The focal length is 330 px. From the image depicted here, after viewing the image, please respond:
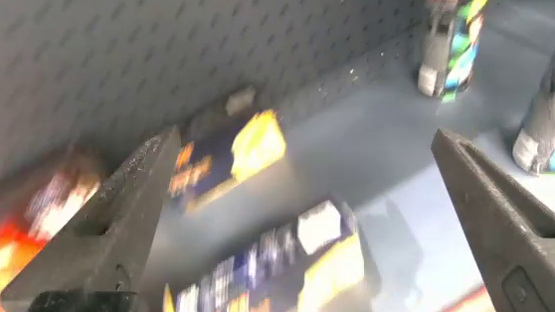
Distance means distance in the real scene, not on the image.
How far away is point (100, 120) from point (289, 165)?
0.23m

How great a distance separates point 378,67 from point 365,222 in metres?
0.23

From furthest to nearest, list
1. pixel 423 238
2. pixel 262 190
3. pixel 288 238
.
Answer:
pixel 262 190
pixel 423 238
pixel 288 238

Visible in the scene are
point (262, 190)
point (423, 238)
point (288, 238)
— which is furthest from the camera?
point (262, 190)

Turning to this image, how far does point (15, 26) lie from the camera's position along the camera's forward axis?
26.2cm

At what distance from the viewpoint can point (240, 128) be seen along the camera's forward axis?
1.266 feet

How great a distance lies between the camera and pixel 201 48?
348 mm

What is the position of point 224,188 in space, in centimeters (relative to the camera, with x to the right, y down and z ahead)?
(-7.0, 4.2, 43.7)

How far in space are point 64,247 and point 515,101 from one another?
0.50m

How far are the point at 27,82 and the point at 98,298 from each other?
309 millimetres

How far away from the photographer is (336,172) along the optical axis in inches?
16.16

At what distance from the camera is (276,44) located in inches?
15.02

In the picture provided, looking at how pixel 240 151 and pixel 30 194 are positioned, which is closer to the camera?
pixel 30 194

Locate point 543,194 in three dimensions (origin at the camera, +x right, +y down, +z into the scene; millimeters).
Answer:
(276, 40, 336)

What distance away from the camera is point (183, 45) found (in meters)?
0.34

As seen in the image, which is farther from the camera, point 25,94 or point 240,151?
point 240,151

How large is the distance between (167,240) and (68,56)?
233 millimetres

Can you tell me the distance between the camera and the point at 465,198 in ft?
0.32

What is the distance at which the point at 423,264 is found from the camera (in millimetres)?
322

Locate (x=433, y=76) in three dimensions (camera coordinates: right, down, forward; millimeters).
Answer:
(196, -101, 409)

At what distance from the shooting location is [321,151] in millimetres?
435

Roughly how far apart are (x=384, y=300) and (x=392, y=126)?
0.22 meters

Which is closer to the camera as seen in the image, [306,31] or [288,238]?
[288,238]
